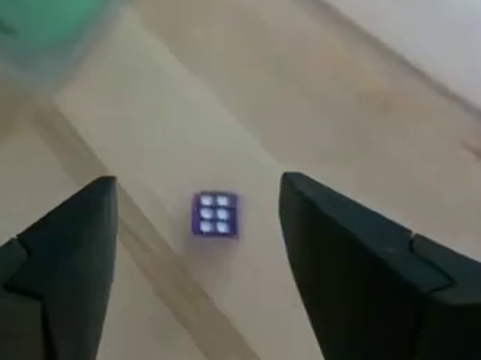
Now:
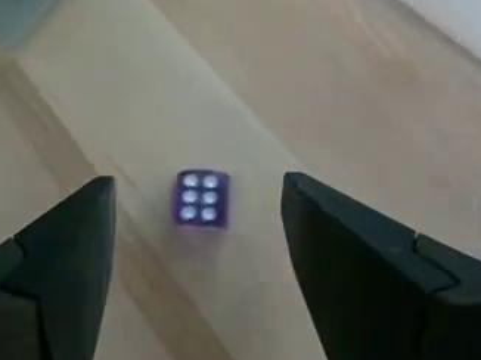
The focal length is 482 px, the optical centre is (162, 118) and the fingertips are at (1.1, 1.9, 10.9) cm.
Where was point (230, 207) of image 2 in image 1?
[240, 221]
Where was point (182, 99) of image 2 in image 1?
[196, 130]
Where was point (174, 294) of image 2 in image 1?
[197, 295]
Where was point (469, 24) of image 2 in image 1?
[437, 58]
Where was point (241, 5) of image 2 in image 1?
[242, 47]
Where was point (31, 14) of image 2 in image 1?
[65, 63]
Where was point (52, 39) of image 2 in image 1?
[84, 84]
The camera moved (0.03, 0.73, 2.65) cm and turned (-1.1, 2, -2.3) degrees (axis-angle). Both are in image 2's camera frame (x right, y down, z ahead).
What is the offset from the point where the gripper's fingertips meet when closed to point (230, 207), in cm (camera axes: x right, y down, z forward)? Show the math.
Match in image 1: (240, 221)
Lens distortion: small
Without the rotation = (240, 221) rotated by (1.1, -2, 2.3) degrees = (219, 214)
Disparity in x = 219 - 230 = -11 px
Pixels from centre = 219 - 162 = 57 px
Depth = (focal length · move right - pixels from centre · move ahead) / disparity = (482 · 0.03 - 57 · 2.65) / (-11) = (14.46 - 151.05) / (-11) = -136.59 / (-11) = 12.4 cm
Right of the camera = (x - centre x) · depth / focal length = (230 - 162) · 12.4 / 482 = 1.7 cm
Down from the camera = (y - centre y) · depth / focal length = (207 - 118) · 12.4 / 482 = 2.3 cm
From the fingertips = (right, down, depth) - fingertips = (1.7, 2.3, 12.4) - (1.1, 1.9, 10.9) = (0.6, 0.4, 1.5) cm
Between the fingers? maybe
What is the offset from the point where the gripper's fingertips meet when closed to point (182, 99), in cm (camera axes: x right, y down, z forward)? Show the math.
Match in image 1: (196, 130)
Lens distortion: small
Without the rotation = (196, 130) rotated by (1.1, -2, 2.3) degrees = (179, 122)
Disparity in y = 122 - 99 = 23 px
Pixels from centre = 122 - 118 = 4 px
Depth = (focal length · move down - pixels from centre · move ahead) / disparity = (482 · 0.73 - 4 · 2.65) / 23 = (351.86 - 10.6) / 23 = 341.26 / 23 = 14.8 cm
Right of the camera = (x - centre x) · depth / focal length = (182 - 162) · 14.8 / 482 = 0.6 cm
Down from the camera = (y - centre y) · depth / focal length = (99 - 118) · 14.8 / 482 = -0.6 cm
From the fingertips = (right, down, depth) - fingertips = (0.6, -0.6, 14.8) - (1.1, 1.9, 10.9) = (-0.5, -2.5, 3.9) cm
Between the fingers? no
